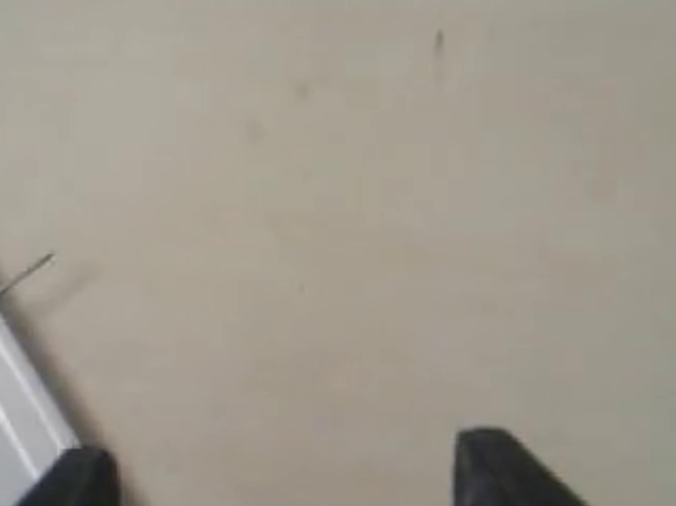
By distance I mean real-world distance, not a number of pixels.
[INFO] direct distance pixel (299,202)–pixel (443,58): 3.4 inches
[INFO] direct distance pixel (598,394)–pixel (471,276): 2.4 inches
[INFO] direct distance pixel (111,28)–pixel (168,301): 5.3 inches
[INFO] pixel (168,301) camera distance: 15.5 inches
